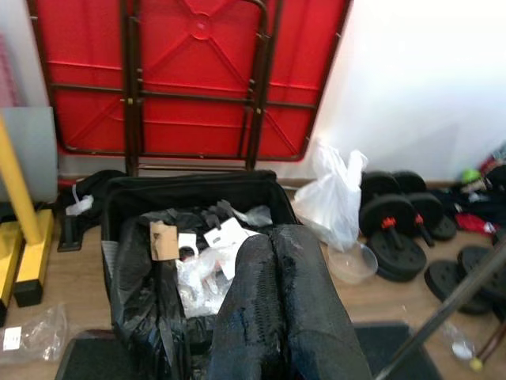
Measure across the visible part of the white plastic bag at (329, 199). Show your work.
Actual size ≈ 31.8 cm
Opposite edges: (321, 239), (339, 155)
Size in pixels = √((339 − 321)² + (239 − 155)²) = 86 px
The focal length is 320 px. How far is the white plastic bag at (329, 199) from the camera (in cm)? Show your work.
Distance from the camera = focal length × actual size ÷ size in pixels = 320 × 31.8 ÷ 86 = 118.3 cm
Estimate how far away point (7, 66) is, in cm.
87.7
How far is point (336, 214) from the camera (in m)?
1.176
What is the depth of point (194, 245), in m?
0.855
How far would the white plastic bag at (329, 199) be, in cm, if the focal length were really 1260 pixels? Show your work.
Distance from the camera = focal length × actual size ÷ size in pixels = 1260 × 31.8 ÷ 86 = 465.9 cm
